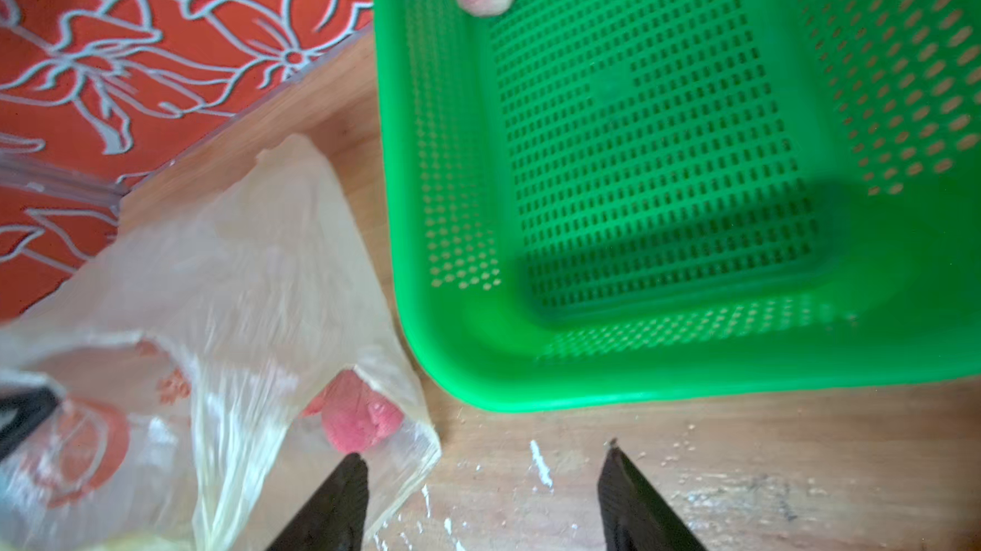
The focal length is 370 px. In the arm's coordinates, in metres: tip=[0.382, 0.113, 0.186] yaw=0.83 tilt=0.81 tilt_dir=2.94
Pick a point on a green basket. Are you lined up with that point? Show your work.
Green basket: at (708, 168)
Spot straight below the gripper: (611, 396)
Error right in the image ≈ 0.068 m
Error up in the image ≈ 0.133 m
Image right, in the arm's axes = (cos(yaw), sin(yaw)) = (cos(0.83), sin(0.83)) = (0.675, 0.738)
Image up, in the arm's axes = (-sin(yaw), cos(yaw)) = (-0.738, 0.675)
Move = error right × image right + error up × image up = 0.068 × (0.675, 0.738) + 0.133 × (-0.738, 0.675) = (-0.052, 0.140) m
New position = tip + move = (0.382, 0.113) + (-0.052, 0.140) = (0.330, 0.253) m
Length of the move = √((-0.052)² + 0.140²) = 0.149 m
Lined up (within 0.02 m)? 0.149 ≥ 0.02, so no
